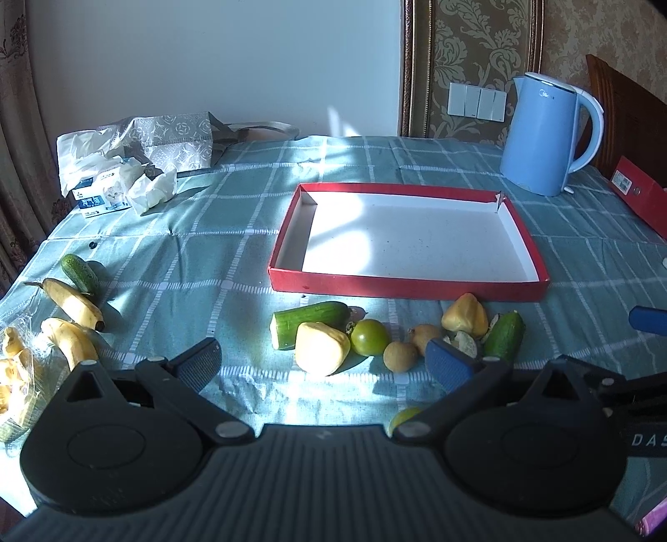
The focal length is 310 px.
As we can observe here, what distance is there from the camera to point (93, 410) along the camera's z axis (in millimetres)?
54

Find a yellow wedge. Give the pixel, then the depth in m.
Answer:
(322,348), 0.245 m

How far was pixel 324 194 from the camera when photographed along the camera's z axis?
1.483 feet

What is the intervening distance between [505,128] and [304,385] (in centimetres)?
85.0

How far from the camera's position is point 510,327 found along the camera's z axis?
0.696 feet

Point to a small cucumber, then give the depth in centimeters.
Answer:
[79, 273], 32.2 centimeters

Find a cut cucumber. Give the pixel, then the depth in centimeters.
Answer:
(299, 317), 26.8 centimeters

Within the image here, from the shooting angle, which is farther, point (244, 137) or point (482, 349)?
point (244, 137)

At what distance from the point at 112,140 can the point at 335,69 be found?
22.41 inches

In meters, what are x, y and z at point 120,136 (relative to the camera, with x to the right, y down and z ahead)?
(-0.428, -0.269, 0.514)

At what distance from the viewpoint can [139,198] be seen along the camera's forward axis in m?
0.436

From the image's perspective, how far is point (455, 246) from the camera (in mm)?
375

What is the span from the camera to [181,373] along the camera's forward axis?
0.320 feet

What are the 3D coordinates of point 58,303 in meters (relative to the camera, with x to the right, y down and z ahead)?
(-0.343, 0.050, 0.292)

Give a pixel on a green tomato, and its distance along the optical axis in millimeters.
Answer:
(370,337), 255 millimeters

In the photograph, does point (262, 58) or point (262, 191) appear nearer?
point (262, 191)

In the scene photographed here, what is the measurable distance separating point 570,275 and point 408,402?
305 millimetres

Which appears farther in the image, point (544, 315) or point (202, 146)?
point (202, 146)

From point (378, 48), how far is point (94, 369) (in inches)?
32.85

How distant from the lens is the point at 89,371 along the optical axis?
0.072 m

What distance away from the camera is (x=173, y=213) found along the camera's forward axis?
464mm
